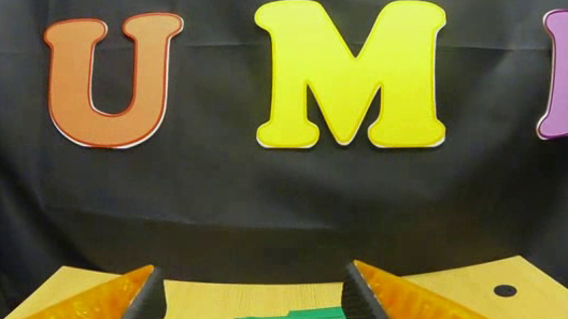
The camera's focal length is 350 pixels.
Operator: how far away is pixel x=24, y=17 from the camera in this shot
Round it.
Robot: 46 cm
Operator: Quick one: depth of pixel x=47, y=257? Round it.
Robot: 60 cm
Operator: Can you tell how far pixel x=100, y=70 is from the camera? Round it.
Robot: 51 cm
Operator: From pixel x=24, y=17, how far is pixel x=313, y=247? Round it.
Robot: 74 cm
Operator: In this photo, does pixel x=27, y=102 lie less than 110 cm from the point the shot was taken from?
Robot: yes
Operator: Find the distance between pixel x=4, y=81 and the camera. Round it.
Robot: 49 cm
